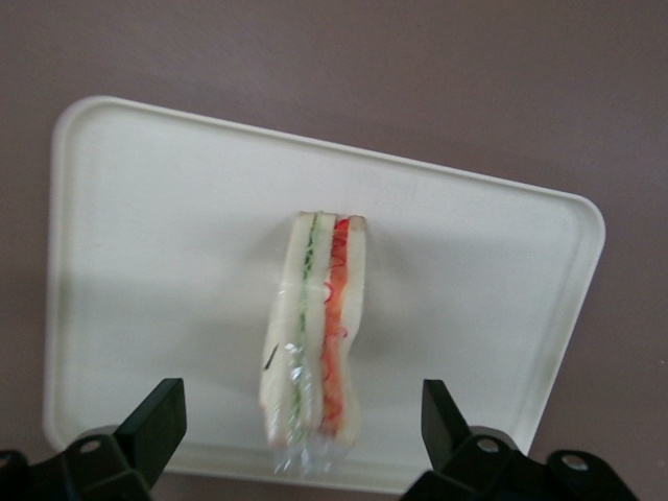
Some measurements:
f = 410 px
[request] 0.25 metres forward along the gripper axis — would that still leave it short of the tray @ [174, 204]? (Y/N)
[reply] N.
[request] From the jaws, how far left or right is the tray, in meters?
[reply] Left by 0.097 metres.
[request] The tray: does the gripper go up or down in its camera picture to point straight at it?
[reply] Up.
